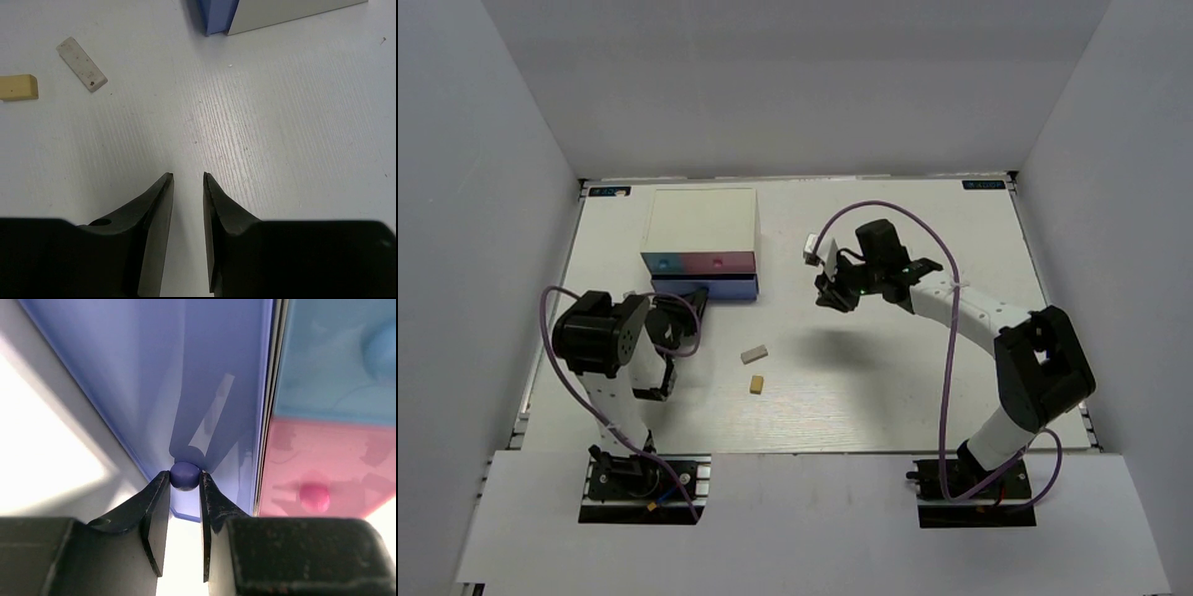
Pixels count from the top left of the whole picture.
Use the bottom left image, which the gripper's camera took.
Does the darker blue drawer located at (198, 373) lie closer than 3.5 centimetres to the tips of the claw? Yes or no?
No

